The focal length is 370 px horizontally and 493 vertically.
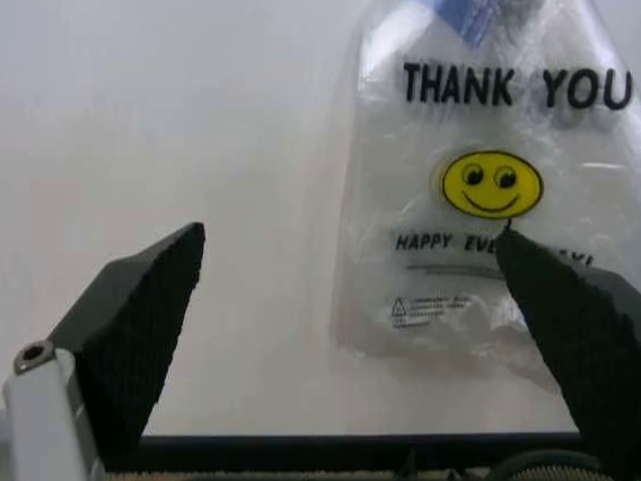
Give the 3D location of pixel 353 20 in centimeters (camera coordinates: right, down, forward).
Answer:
(4.0, -19.7, 43.7)

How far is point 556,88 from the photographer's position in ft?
1.373

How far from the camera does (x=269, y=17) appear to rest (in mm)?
426

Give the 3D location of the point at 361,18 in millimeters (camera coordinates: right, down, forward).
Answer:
(49, -199, 438)

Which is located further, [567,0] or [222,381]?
[222,381]

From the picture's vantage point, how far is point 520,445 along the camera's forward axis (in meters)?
0.667

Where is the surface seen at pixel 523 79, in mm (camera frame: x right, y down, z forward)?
(229, -136, 416)

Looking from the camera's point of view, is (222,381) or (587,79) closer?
(587,79)

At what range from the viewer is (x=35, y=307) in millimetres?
507

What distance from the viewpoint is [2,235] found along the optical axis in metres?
0.474

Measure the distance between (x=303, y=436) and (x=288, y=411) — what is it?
0.052 metres

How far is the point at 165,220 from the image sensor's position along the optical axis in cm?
48.8

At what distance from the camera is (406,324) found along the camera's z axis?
53.9cm

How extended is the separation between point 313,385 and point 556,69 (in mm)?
464

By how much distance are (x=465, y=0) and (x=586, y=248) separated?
0.913ft

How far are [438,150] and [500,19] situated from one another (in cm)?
12.3

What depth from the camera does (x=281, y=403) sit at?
61.6 cm

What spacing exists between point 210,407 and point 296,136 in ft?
1.188

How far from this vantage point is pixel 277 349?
1.870 feet

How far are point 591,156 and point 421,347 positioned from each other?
0.940 feet
